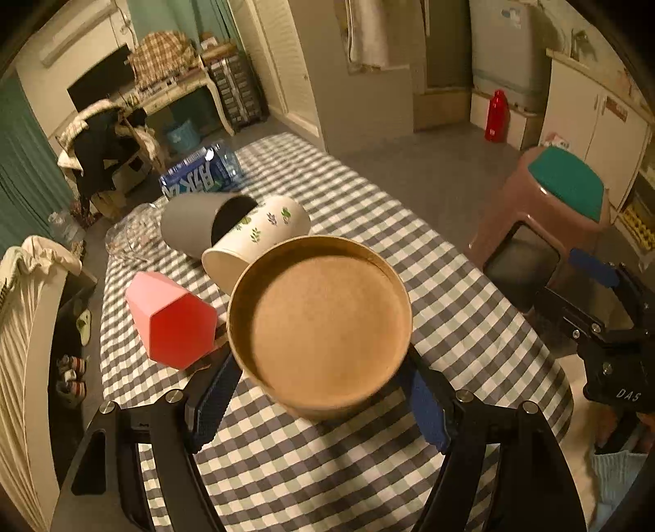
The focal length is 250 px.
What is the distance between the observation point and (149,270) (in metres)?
0.277

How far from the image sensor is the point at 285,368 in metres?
0.092

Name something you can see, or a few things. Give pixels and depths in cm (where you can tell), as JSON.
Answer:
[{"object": "brown paper cup", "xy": [324, 323], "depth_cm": 10.1}, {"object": "white leaf-print cup", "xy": [258, 242], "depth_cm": 17.1}, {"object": "grey cup", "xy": [201, 223], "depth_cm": 19.4}, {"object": "checked tablecloth", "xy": [369, 471], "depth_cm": 12.8}, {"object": "blue-labelled water bottle", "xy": [201, 174]}, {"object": "pink hexagonal cup", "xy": [172, 319], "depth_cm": 15.9}]

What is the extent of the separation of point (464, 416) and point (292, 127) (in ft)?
6.317

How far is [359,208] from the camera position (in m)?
0.256

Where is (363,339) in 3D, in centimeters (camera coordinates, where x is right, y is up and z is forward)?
(1.8, -2.4, 9.6)

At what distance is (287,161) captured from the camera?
1.131ft

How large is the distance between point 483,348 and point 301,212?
181 millimetres

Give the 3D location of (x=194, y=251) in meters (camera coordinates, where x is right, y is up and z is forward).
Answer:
(-0.113, 0.025, 0.209)

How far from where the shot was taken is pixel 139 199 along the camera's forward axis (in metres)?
1.604

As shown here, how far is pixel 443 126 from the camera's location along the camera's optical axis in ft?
4.452

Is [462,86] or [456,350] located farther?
[462,86]

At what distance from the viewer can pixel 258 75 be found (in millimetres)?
1649

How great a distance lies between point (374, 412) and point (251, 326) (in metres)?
0.107

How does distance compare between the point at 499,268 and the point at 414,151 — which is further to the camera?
the point at 414,151

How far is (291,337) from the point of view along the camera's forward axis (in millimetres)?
99

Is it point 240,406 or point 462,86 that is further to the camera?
point 462,86

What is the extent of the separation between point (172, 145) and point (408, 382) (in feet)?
8.429
